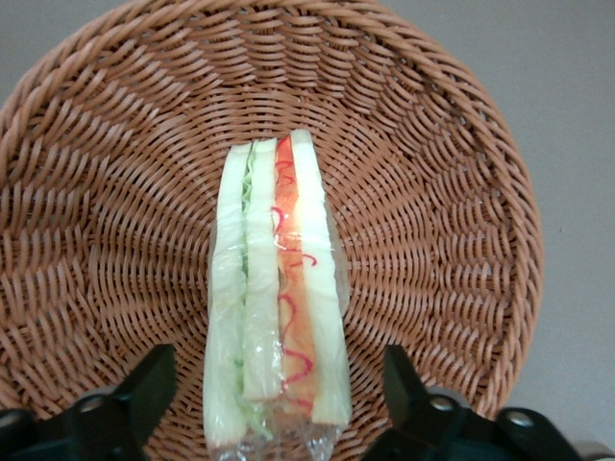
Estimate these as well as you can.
from the camera's view, the basket near (106, 192) is, relative to the sandwich near (279, 298), on the left.
Toward the sandwich near (279, 298), the basket near (106, 192) must move in the image in this vertical direction: down.
Distance to the camera of the basket near (106, 192), compared with the sandwich near (279, 298): farther.
